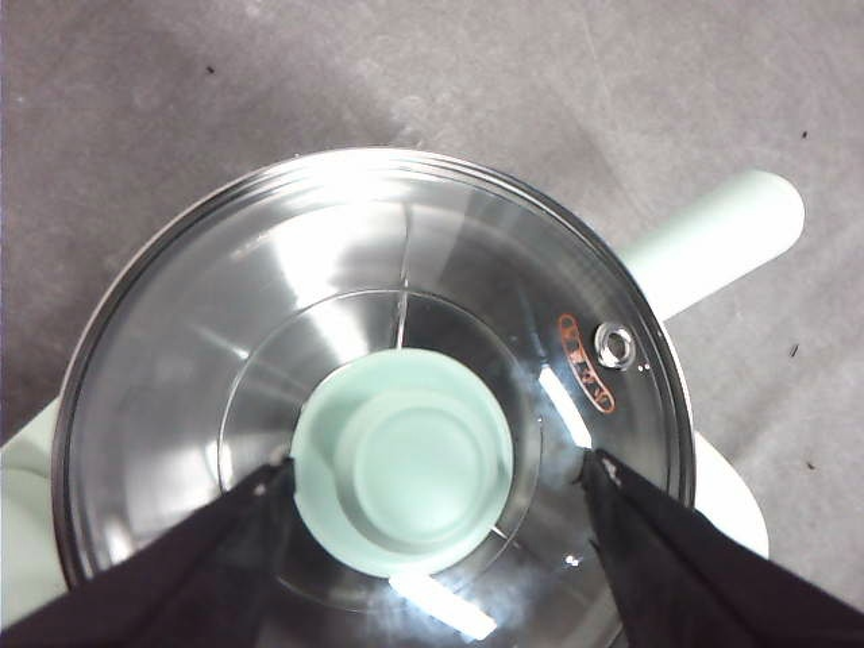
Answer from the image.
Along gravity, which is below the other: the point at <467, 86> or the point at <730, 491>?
the point at <467, 86>

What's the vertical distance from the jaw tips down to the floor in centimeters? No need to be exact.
around 18 cm

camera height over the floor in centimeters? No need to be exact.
around 30 cm

